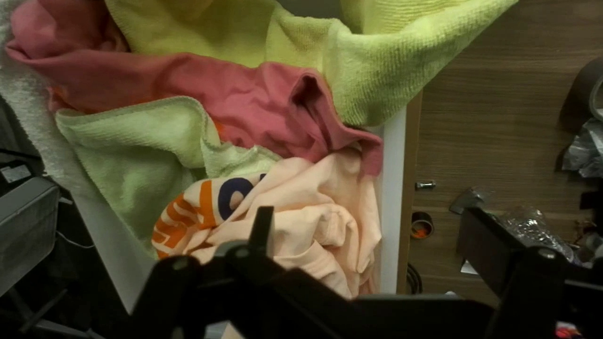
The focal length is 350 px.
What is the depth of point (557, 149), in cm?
57.1
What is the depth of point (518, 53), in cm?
51.2
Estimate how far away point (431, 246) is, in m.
0.70
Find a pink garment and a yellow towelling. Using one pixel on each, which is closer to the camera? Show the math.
Pink garment: at (188, 80), depth ≈ 27.1 cm
Yellow towelling: at (390, 66), depth ≈ 18.1 cm
Depths: 18.1 < 27.1
Answer: yellow towelling
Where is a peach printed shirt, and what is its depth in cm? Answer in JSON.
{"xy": [325, 226], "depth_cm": 24.9}
